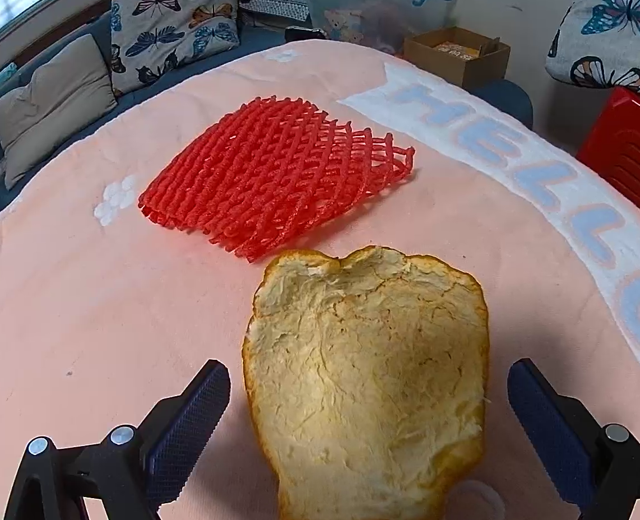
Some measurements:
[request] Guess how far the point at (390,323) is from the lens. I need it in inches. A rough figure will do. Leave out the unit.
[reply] 4
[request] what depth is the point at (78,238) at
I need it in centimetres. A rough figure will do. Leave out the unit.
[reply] 20
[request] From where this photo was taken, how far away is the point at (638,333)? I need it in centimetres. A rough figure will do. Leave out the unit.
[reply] 11
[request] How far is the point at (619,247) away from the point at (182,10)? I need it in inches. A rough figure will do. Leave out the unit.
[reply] 65
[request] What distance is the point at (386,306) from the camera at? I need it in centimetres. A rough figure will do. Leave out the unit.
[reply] 11
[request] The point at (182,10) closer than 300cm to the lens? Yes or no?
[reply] yes
